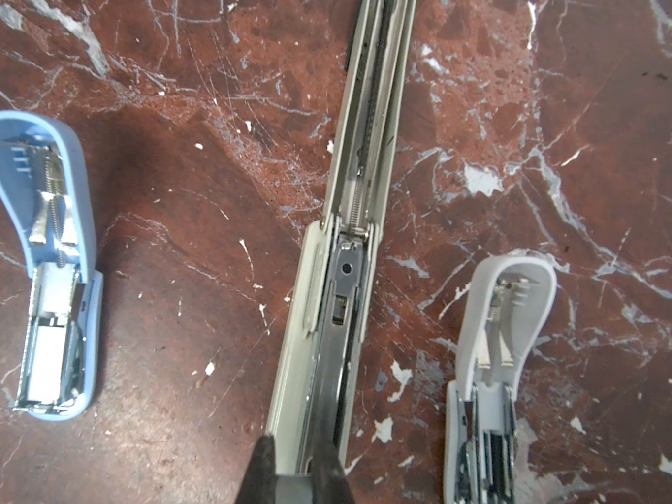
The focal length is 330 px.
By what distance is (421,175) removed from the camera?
0.580ft

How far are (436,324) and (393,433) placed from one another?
5.1cm

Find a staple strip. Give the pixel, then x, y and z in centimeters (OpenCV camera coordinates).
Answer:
(292, 501), at (-1.0, 5.4, 7.5)

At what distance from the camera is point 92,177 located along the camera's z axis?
141mm

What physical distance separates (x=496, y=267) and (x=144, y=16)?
194 millimetres

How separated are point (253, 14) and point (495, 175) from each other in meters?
0.146

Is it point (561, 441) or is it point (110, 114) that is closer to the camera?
point (110, 114)

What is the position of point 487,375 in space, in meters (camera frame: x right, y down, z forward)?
(0.062, 0.049, 0.149)

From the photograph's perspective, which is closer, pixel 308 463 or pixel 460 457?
pixel 308 463

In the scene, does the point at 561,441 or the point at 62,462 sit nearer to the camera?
the point at 62,462

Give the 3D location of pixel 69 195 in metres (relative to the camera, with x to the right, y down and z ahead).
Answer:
(-0.093, -0.019, 0.105)

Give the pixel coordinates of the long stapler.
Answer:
[361,169]

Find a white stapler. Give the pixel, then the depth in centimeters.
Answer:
[494, 373], 15.0 centimeters

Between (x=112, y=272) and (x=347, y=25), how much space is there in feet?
0.541

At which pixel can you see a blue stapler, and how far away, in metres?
(44, 281), 0.117 metres

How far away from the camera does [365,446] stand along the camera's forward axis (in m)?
0.151

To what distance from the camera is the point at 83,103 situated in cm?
14.5

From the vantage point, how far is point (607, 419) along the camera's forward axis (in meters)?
0.179

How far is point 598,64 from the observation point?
209 millimetres

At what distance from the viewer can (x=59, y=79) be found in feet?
0.472

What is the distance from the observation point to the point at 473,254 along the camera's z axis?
177mm
